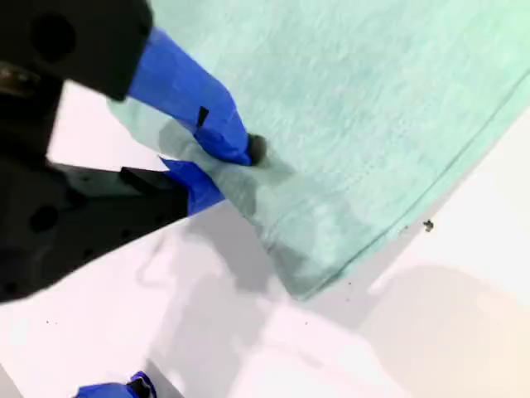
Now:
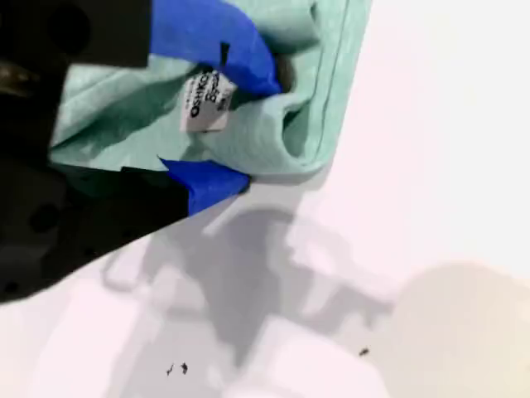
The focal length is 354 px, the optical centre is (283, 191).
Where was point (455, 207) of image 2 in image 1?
out of view
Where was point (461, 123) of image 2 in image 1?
out of view
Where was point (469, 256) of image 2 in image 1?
out of view
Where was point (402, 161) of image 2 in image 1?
out of view
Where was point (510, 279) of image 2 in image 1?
out of view
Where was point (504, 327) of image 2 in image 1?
out of view
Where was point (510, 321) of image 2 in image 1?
out of view
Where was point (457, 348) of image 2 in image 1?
out of view
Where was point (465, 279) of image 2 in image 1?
out of view
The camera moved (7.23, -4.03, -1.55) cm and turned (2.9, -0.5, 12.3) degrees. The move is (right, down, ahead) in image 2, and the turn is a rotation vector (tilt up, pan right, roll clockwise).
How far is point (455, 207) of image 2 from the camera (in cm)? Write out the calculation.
Same point in image 1: out of view, so can't triangulate
Depth ≈ 8.2 cm
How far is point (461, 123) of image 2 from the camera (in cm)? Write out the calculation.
Same point in image 1: out of view, so can't triangulate
Depth ≈ 8.2 cm
